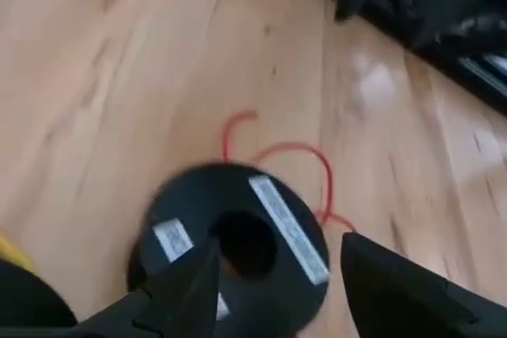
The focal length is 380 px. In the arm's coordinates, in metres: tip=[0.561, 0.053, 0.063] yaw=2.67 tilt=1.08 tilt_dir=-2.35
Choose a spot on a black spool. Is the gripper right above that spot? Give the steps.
Black spool: at (240, 249)
Going straight down, the gripper lands at: (248, 275)
Gap right in the image ~ 0.005 m (measured in the arm's xy plane; from this camera angle, the point appears left of the landing spot)
Gap up in the image ~ 0.017 m
Image right, in the arm's axes = (cos(yaw), sin(yaw)) = (cos(2.67), sin(2.67)) = (-0.891, 0.454)
Image up, in the arm's axes = (-sin(yaw), cos(yaw)) = (-0.454, -0.891)
Move = gap right * image right + gap up * image up = 0.005 * (-0.891, 0.454) + 0.017 * (-0.454, -0.891) = (-0.012, -0.013) m
Goal = tip + move = (0.561, 0.053) + (-0.012, -0.013) = (0.549, 0.040) m
Distance to move = sqrt((-0.012)**2 + (-0.013)**2) = 0.018 m
Lined up (within 0.02 m)? 0.018 < 0.02, so yes
